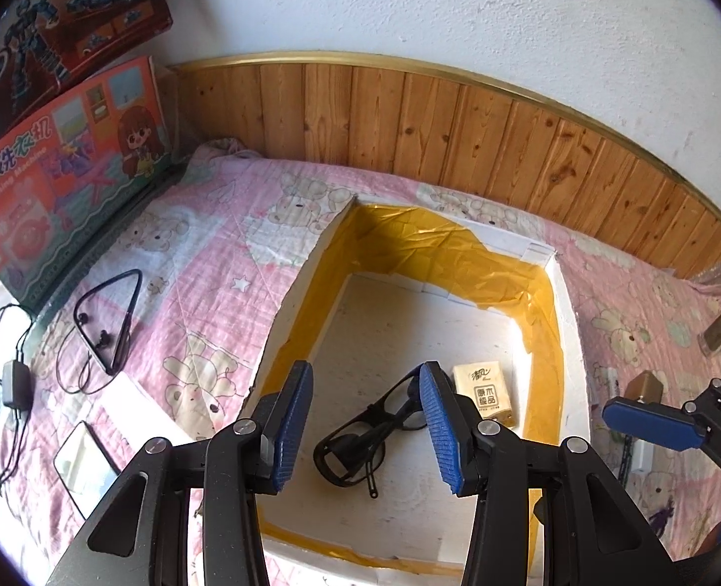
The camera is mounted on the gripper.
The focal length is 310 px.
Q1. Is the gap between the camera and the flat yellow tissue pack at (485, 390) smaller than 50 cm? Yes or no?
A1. Yes.

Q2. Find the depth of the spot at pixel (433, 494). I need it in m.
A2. 0.228 m.

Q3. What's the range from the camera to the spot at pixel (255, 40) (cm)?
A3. 39.8 cm.

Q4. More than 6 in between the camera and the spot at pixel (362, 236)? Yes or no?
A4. Yes.

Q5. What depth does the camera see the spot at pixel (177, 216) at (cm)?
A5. 44.9 cm.

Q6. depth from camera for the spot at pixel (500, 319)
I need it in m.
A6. 0.356 m.

